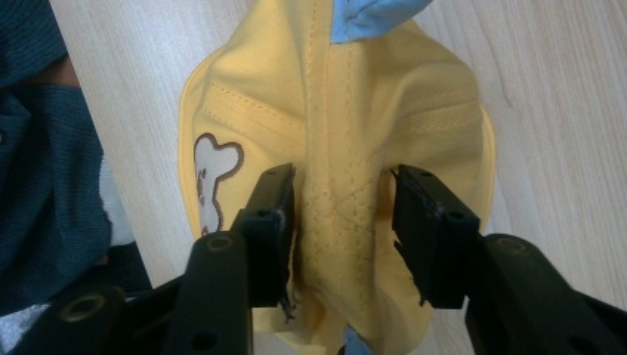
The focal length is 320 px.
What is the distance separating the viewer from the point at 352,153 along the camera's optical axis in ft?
0.273

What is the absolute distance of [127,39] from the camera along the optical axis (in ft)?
0.649

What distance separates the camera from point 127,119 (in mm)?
203

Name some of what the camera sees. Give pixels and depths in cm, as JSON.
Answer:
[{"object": "yellow cap", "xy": [333, 148], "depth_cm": 8.4}]

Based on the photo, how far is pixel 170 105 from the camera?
20.2cm

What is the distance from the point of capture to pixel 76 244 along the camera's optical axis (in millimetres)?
267

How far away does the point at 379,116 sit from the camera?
3.51 inches

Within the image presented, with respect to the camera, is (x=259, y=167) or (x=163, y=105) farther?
(x=163, y=105)

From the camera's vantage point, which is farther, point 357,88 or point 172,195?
point 172,195

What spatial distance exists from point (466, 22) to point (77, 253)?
1.131 feet

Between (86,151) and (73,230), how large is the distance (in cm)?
6.7

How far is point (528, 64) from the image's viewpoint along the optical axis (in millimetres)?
199

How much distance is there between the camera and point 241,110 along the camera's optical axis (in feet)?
0.392

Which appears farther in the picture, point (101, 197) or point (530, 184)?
point (101, 197)

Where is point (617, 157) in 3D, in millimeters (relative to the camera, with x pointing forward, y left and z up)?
(205, -195, 13)

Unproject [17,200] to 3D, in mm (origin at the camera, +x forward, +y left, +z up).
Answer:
(236, 218, -17)

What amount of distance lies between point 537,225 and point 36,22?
0.382 meters

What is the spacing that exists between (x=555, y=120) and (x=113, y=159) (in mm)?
283
